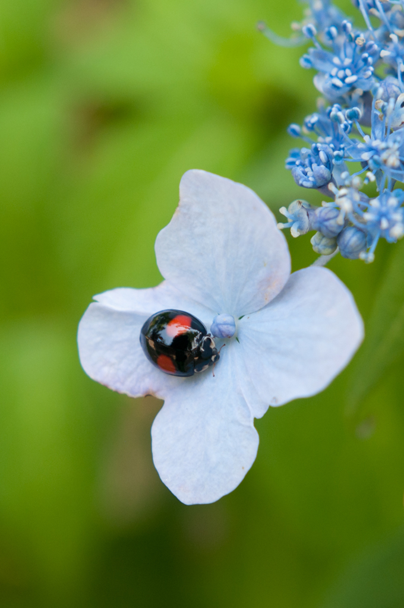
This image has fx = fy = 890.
For this image, determine the depth of the glossy black beetle shell. In inches, please. Format: JSON
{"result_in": 2.7}

For this image, determine the depth of the white hydrangea flower at (251, 360). In inches, please. Format: JSON
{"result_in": 2.7}

For this image, determine the depth of the white petal at (205, 436). In inches, please. Format: JSON
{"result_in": 2.8}

For this image, determine the depth of point (275, 349). In inches, please. Format: JSON
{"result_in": 2.7}

For this image, determine the depth of point (126, 376). In inches, please. Format: JSON
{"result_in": 2.9}

For this image, determine the depth of point (275, 392). In inches, please. Format: JSON
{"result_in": 2.6}

